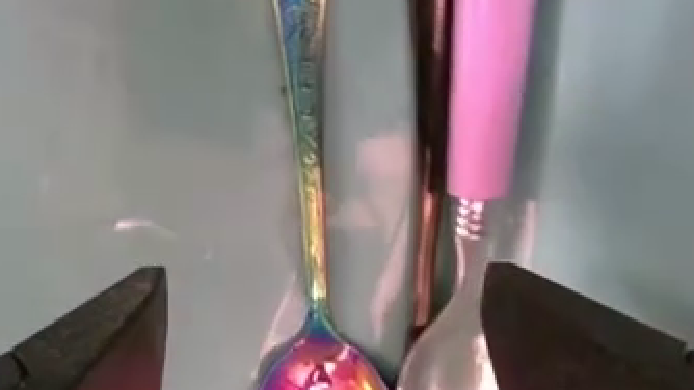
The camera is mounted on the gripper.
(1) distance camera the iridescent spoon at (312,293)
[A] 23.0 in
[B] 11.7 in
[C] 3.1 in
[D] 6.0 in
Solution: D
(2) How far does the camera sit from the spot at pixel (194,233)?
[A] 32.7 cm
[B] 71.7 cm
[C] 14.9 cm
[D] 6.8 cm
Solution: C
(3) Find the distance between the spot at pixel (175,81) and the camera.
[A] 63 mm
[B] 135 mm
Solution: B
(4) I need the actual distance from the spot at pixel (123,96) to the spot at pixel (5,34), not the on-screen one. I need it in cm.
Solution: 2.7 cm
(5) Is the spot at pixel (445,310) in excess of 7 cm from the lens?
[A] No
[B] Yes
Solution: B
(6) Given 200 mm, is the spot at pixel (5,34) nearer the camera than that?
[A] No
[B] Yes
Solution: B
